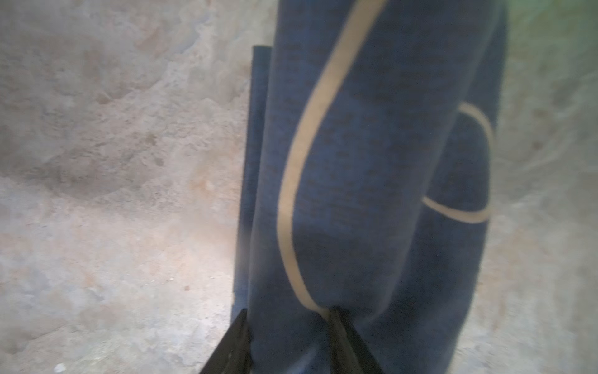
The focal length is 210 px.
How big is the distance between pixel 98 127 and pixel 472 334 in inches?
11.31

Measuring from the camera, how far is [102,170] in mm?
135

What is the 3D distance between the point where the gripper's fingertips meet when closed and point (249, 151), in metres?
0.088

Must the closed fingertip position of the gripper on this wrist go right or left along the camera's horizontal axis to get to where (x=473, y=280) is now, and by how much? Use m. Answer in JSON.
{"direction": "right", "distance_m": 0.123}

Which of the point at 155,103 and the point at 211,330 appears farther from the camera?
the point at 211,330

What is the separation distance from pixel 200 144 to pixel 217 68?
0.145ft

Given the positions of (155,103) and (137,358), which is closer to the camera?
(155,103)

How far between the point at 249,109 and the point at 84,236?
137mm

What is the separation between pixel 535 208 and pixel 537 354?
0.343ft

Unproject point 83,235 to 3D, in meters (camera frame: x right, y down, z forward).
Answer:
(-0.140, 0.025, 0.141)

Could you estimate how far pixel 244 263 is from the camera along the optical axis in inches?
5.62

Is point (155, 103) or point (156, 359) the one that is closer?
point (155, 103)

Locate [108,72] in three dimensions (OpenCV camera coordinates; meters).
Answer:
(-0.111, -0.070, 0.127)

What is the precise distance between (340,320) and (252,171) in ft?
0.295

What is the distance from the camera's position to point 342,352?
2.92 inches

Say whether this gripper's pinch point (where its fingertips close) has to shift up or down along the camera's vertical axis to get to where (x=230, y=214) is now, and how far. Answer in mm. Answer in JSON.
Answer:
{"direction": "up", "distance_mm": 39}

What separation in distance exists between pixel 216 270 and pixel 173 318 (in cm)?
4.7

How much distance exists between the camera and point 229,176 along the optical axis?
0.135 metres

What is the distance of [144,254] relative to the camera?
143 millimetres

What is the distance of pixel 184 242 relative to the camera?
5.58 inches

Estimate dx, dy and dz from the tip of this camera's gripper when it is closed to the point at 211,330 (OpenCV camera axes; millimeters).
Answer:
(-58, 40, 56)

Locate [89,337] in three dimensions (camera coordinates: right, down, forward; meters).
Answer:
(-0.147, 0.097, 0.152)

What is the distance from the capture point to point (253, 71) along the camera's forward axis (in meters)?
0.125

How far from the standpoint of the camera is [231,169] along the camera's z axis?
5.31 inches

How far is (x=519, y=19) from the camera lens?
0.123 metres
